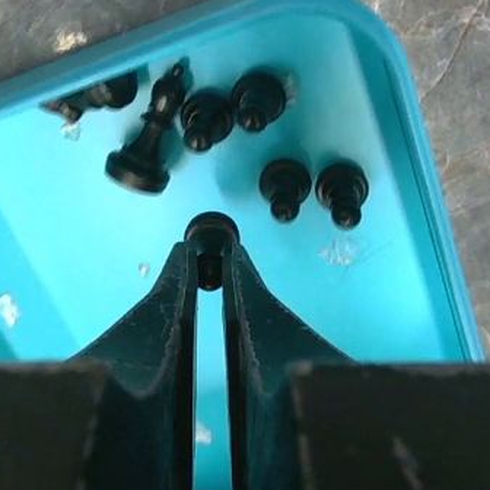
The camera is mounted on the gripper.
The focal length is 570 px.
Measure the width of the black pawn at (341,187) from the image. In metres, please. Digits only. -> 0.015
